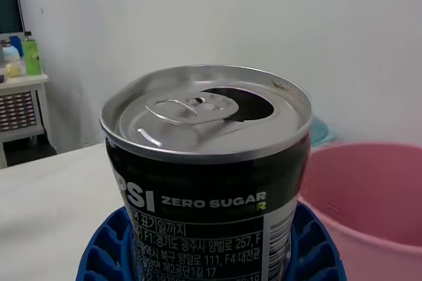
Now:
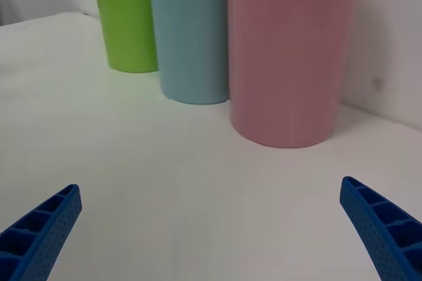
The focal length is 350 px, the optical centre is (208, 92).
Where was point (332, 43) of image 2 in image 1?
out of view
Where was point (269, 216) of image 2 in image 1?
out of view
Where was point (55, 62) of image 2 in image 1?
[98, 219]
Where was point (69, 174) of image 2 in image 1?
out of view
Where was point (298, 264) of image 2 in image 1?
out of view
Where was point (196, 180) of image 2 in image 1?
out of view
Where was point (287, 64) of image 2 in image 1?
out of view
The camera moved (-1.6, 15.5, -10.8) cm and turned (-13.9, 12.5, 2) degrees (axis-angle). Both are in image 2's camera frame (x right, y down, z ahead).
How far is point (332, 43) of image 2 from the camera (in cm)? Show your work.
Match in image 1: out of view, so can't triangulate
Estimated depth ≈ 38.8 cm
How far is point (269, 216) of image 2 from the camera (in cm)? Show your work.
Match in image 1: out of view, so can't triangulate
Estimated depth ≈ 34.9 cm
